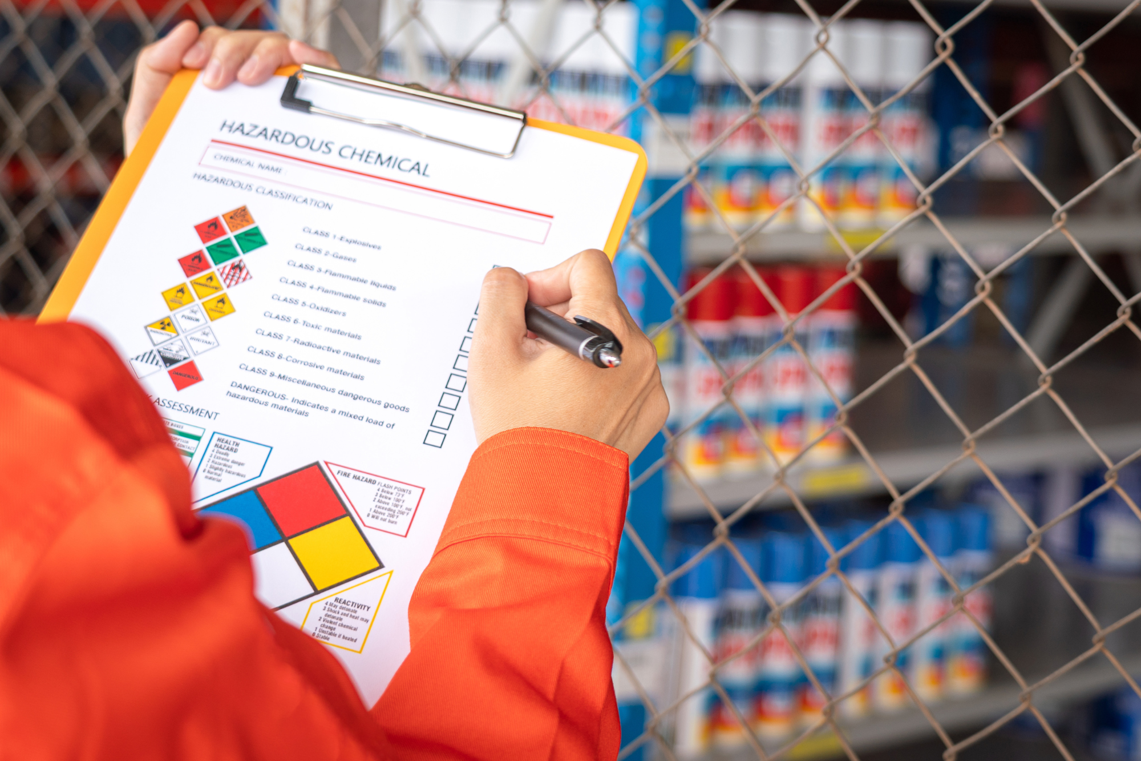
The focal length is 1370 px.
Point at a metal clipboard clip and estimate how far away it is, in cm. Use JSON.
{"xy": [415, 112], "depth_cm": 60.6}
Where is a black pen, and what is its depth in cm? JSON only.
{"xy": [575, 336], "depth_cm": 51.1}
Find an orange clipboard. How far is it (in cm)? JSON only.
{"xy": [170, 111], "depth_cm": 62.5}
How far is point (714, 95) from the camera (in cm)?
91.1
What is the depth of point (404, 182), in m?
0.595
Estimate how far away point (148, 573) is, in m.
0.365
